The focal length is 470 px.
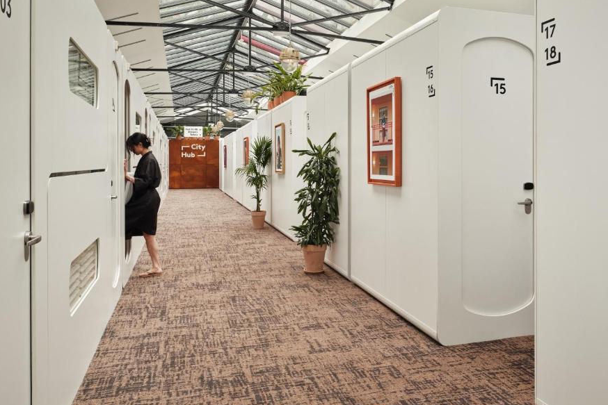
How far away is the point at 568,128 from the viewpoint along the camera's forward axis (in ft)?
6.58

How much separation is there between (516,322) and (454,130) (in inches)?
56.1

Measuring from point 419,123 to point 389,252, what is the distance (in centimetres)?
109

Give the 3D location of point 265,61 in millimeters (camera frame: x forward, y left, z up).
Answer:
(15761, 1293, 4739)

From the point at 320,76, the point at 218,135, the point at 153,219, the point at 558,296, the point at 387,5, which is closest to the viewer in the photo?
the point at 558,296

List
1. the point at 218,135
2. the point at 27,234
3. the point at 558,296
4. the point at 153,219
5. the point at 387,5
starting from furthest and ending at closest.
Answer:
the point at 218,135 → the point at 387,5 → the point at 153,219 → the point at 558,296 → the point at 27,234

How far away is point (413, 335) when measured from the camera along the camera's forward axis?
326 centimetres

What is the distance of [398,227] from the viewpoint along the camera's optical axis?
365 centimetres

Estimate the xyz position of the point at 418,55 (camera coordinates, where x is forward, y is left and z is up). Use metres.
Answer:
(3.28, -0.80, 1.03)

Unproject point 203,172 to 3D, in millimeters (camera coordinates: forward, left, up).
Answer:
(20422, 4361, 1300)

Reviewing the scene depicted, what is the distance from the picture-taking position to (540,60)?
7.03ft

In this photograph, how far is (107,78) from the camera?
337 cm

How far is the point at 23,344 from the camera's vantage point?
1699mm

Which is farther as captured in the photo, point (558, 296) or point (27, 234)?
point (558, 296)

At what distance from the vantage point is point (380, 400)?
238cm

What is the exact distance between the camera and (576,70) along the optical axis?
76.7 inches

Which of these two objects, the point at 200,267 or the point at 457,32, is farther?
the point at 200,267

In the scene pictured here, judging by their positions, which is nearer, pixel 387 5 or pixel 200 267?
pixel 200 267

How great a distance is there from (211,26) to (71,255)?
8.39 meters

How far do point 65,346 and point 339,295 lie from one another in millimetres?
2481

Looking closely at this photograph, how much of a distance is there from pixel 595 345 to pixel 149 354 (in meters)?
2.43

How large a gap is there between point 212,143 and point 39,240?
62.7ft

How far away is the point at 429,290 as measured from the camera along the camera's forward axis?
321 cm
